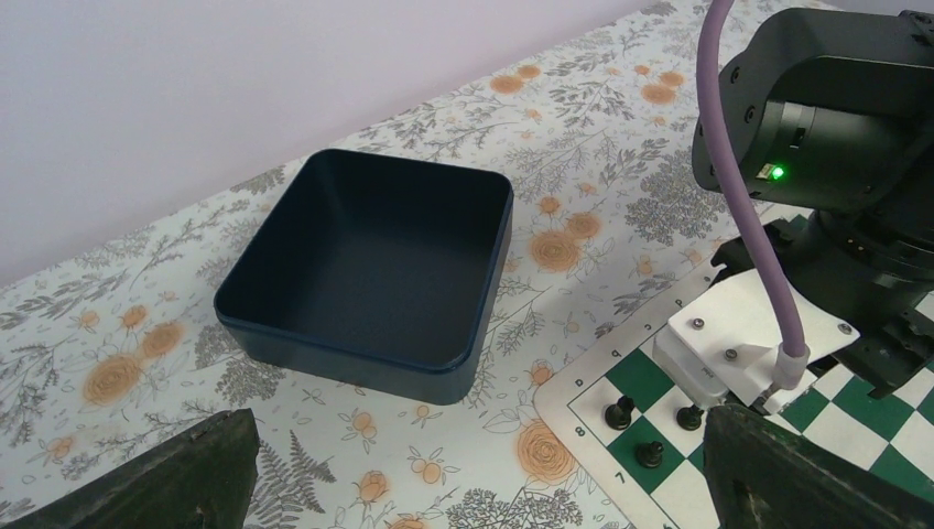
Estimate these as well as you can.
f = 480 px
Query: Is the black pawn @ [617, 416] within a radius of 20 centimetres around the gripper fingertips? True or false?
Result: false
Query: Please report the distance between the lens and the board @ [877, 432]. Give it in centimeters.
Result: 31.4 centimetres
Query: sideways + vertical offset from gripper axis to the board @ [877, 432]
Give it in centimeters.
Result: 26.8 centimetres right, 16.3 centimetres down
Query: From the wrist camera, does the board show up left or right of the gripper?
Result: right
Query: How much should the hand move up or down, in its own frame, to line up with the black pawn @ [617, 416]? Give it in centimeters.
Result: 15.4 centimetres down
